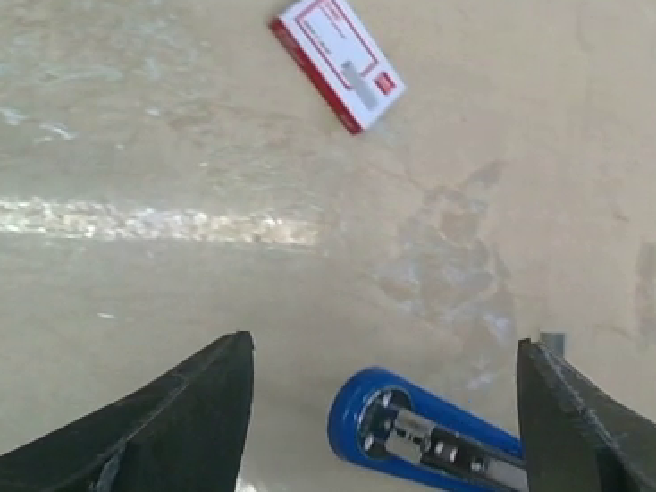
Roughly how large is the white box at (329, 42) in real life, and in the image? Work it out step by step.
True size ≈ 6.8 cm
Opposite edges: (297, 0), (383, 112)
Apparent size = √((383 - 297)² + (112 - 0)²) = 141 px
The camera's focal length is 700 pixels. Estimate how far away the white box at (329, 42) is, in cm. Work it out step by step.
Depth = focal length × true size / apparent size = 700 × 6.8 / 141 = 33.8 cm
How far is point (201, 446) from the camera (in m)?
0.11
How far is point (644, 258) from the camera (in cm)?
51.1
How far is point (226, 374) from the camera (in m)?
0.12
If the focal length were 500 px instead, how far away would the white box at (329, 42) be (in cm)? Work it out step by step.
Depth = focal length × true size / apparent size = 500 × 6.8 / 141 = 24.1 cm
